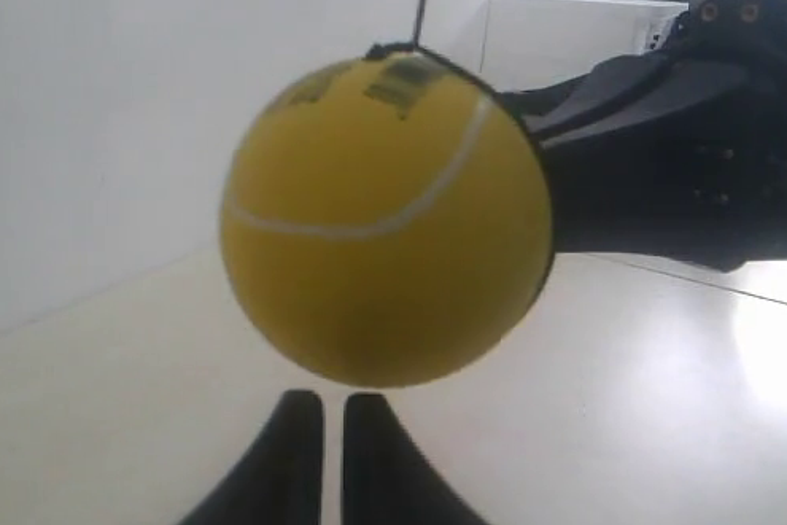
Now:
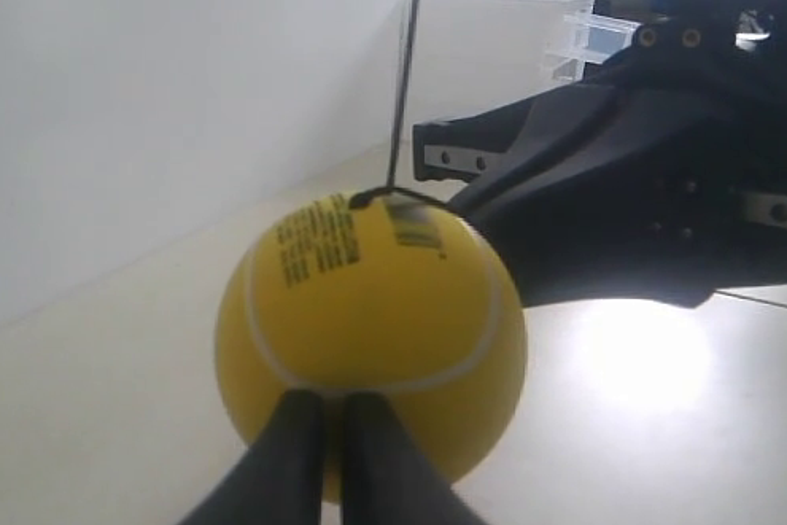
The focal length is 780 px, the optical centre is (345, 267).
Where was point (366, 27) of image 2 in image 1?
[452, 25]
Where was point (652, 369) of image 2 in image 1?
[732, 381]
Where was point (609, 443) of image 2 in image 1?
[683, 450]
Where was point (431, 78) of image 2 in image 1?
[514, 80]
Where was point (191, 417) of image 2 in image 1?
[260, 390]
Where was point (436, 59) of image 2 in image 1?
[521, 61]
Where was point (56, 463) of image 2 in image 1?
[130, 422]
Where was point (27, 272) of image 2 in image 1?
[112, 242]
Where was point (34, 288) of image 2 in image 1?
[117, 258]
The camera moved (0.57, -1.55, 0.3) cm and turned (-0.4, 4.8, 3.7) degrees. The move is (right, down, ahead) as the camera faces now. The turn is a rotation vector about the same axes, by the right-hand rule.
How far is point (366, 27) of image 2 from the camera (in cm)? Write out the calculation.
In image 1: (452, 25)
Lens distortion: small
Without the rotation = (452, 25) rotated by (0.4, -4.8, -3.7) degrees = (370, 16)
Parallax in y = 16 - 27 = -11 px
Pixels from centre = 16 - 267 = -251 px
Depth = (focal length × move down - pixels from centre × move ahead) / parallax = (780 × (-1.55) - (-251) × 0.3) / (-11) = (-1209 - (-75.3)) / (-11) = -1133.7 / (-11) = 103.1 cm
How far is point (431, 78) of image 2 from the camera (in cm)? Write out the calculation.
In image 1: (514, 80)
Lens distortion: small
Without the rotation = (514, 80) rotated by (0.4, -4.8, -3.7) degrees = (435, 69)
Parallax in y = 69 - 78 = -9 px, too small to triangulate
Depth ≈ 119.0 cm
